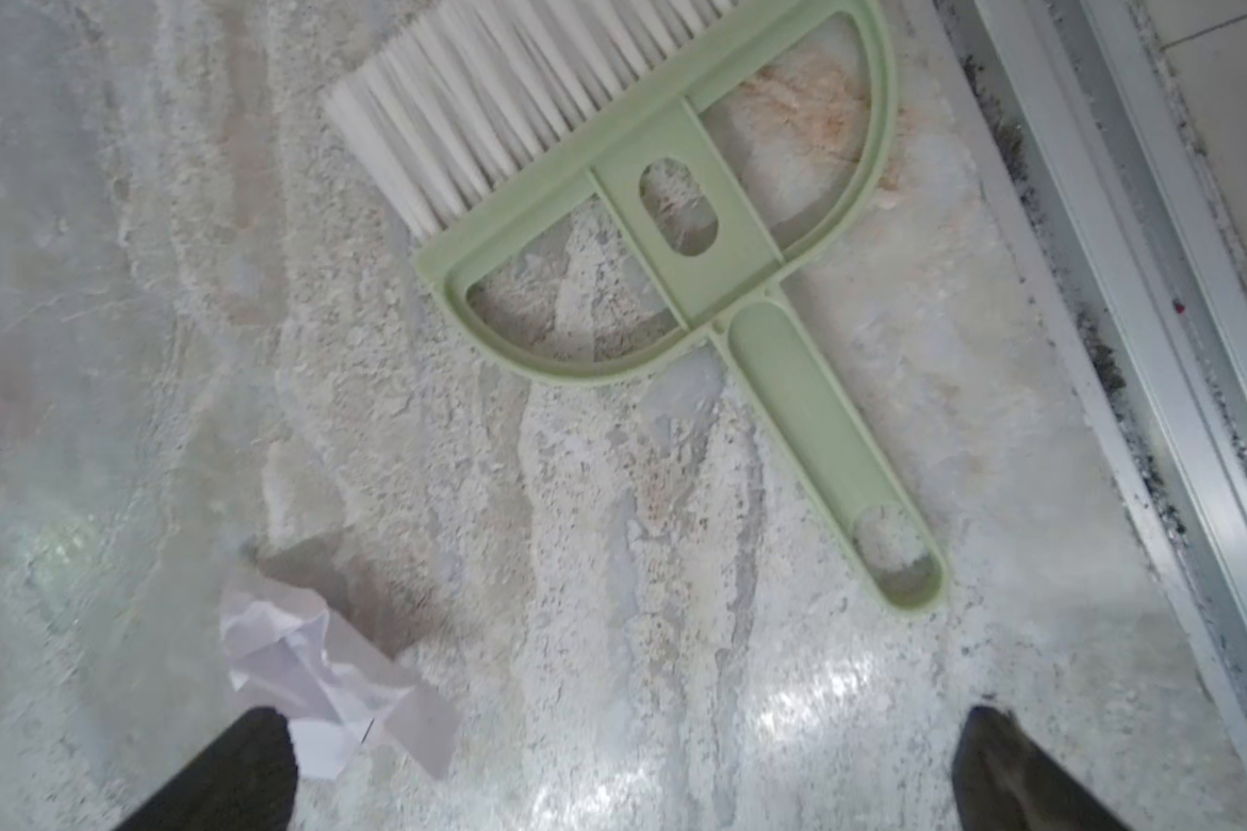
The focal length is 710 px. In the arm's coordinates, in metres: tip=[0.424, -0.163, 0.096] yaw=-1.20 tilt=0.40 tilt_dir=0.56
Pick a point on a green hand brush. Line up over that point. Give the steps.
Green hand brush: at (552, 81)
Where the gripper would land: (620, 543)
Gap right in the image ≈ -0.016 m
Gap up in the image ≈ 0.100 m
Image right, in the arm's axes = (cos(yaw), sin(yaw)) = (cos(-1.20), sin(-1.20)) = (0.362, -0.932)
Image up, in the arm's axes = (-sin(yaw), cos(yaw)) = (0.932, 0.362)
Move = gap right × image right + gap up × image up = -0.016 × (0.362, -0.932) + 0.100 × (0.932, 0.362) = (0.087, 0.051) m
New position = tip + move = (0.424, -0.163) + (0.087, 0.051) = (0.511, -0.112) m
Distance to move = √(0.087² + 0.051²) = 0.101 m
Lined up before moving (within 0.02 m)? 0.101 ≥ 0.02, so no
